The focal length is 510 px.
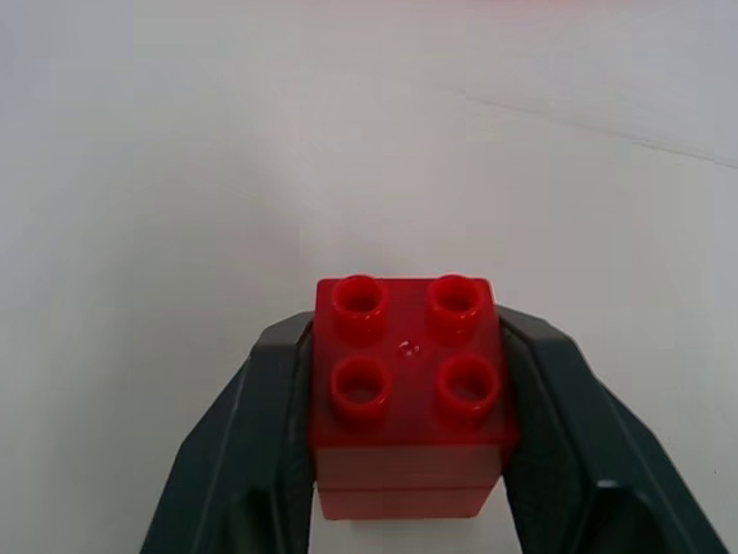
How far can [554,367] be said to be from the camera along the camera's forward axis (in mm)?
67

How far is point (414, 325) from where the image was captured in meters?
0.08

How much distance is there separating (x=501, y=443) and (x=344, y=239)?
8.7cm

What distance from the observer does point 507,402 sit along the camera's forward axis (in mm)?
73

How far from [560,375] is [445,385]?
15mm

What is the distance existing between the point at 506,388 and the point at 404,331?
0.02 metres

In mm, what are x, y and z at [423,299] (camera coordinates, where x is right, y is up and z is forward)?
(9, -4, 82)

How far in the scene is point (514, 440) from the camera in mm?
70

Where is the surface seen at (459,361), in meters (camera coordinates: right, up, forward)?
(0.013, -0.012, 0.072)

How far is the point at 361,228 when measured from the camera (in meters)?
0.15

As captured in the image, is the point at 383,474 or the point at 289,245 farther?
the point at 289,245

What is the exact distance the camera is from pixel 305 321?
8.2 centimetres

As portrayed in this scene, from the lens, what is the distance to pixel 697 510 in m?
0.06

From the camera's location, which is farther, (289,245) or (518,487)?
(289,245)

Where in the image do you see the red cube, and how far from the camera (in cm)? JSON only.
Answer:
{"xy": [409, 384], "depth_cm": 7.5}

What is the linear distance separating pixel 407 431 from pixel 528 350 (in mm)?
20

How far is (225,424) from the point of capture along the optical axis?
62 mm

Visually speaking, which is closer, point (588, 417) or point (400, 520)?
point (588, 417)
